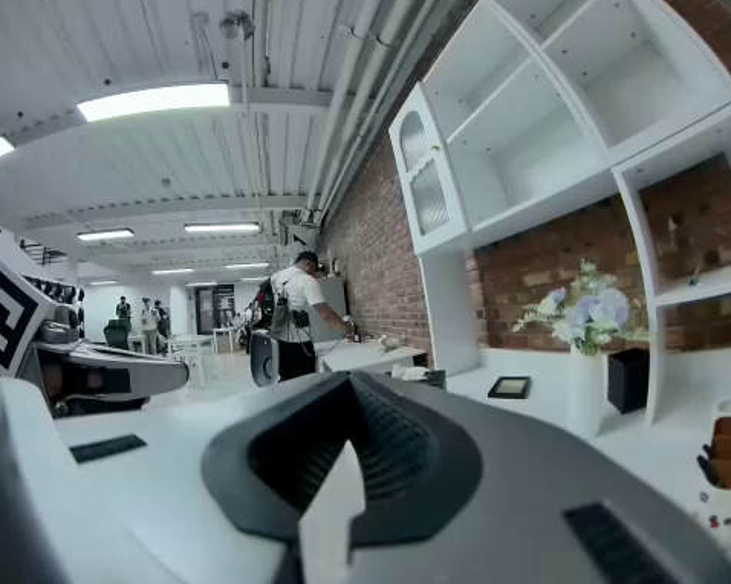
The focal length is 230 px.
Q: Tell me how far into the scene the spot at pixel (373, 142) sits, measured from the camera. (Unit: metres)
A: 1.77
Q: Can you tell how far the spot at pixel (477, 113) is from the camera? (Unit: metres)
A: 0.51
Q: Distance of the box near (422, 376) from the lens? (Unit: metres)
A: 0.68
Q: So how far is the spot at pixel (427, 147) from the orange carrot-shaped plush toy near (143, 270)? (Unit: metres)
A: Not visible.
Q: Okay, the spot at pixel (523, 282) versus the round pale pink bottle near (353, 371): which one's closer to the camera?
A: Can't see any round pale pink bottle.
